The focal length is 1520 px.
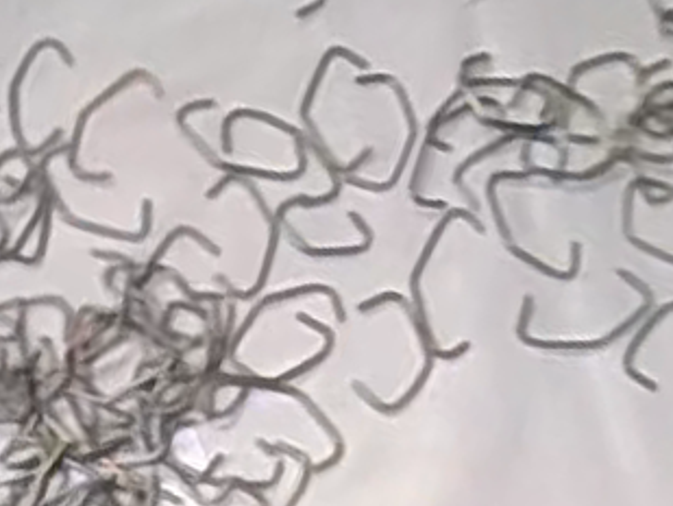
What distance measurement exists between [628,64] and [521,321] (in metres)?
0.086

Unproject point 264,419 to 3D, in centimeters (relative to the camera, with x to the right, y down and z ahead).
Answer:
(-2.1, 4.8, 43.2)

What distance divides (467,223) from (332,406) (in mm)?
68

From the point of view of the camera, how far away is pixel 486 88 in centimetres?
46.0

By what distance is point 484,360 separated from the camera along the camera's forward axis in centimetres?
44.1

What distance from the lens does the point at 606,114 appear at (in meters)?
0.461

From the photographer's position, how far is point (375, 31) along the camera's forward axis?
46.3 cm

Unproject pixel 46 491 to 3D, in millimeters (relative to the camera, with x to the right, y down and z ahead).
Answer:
(-81, 67, 419)

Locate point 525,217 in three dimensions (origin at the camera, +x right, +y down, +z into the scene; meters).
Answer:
(0.056, -0.010, 0.453)

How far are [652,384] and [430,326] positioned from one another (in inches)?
2.60

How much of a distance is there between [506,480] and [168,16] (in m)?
0.170

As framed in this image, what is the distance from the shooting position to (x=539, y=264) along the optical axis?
1.476 feet

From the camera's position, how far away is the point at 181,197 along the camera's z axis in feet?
1.467

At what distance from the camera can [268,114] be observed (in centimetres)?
45.4

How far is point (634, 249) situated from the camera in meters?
0.453

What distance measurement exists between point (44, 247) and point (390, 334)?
10.4cm

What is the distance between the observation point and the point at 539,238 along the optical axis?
452 millimetres

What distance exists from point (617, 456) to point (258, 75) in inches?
6.05
